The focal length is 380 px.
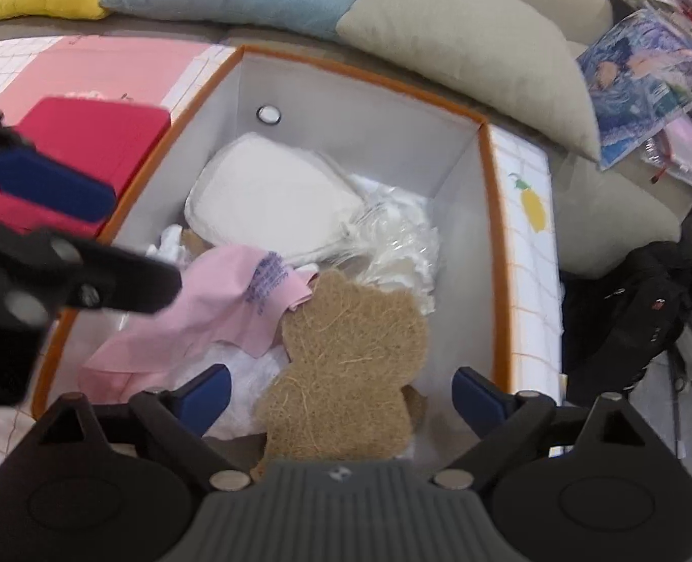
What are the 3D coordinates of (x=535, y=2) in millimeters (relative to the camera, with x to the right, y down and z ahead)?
(572, -839, 810)

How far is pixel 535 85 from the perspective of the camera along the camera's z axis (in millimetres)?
447

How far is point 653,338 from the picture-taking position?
59.1 cm

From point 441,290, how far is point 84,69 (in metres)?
0.523

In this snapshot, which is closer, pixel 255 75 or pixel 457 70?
pixel 255 75

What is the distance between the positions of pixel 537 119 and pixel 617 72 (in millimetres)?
293

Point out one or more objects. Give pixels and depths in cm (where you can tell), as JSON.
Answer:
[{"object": "box", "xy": [494, 263], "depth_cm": 22.1}, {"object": "pink cloth", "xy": [227, 303]}]

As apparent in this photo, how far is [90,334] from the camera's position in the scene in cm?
15.0

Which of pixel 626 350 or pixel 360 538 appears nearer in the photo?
pixel 360 538

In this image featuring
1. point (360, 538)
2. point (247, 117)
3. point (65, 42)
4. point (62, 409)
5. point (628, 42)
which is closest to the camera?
point (360, 538)

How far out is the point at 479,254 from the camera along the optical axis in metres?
0.244

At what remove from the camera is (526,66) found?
1.454ft

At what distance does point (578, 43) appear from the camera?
2.792 ft

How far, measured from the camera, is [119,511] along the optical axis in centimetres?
4.4

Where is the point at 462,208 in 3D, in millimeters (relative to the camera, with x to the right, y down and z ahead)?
(93, -58, 291)

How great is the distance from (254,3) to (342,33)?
0.140 m

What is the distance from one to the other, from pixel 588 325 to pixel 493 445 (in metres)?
0.742

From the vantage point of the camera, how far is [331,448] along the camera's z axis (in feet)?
0.537
